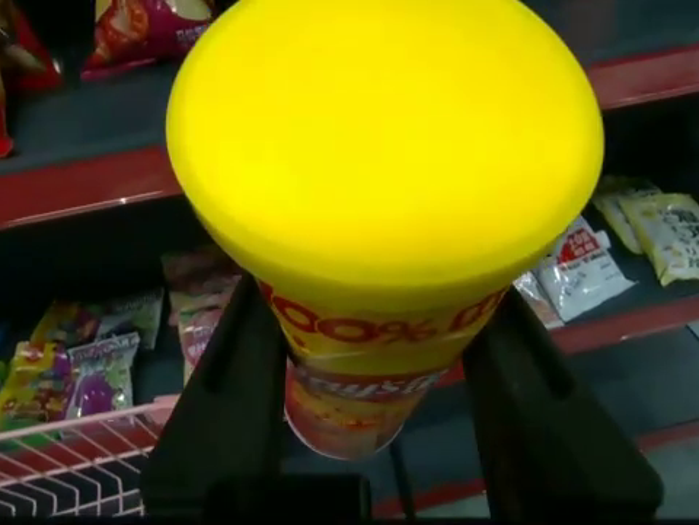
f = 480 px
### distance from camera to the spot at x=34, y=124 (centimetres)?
42.1 centimetres

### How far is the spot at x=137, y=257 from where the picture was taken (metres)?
0.829 metres

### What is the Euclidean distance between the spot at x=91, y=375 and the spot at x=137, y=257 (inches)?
9.0 inches

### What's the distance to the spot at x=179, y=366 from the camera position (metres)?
0.719 metres

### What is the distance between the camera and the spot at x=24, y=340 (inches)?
31.4 inches

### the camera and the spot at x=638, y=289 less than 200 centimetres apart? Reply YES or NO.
YES

